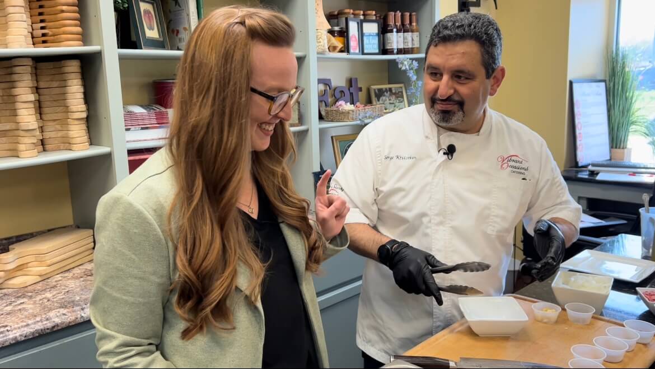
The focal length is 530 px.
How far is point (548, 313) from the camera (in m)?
1.306
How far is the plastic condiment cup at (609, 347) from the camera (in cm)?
114.6
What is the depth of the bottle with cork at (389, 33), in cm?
290.6
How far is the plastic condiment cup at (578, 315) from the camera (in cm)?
130.3
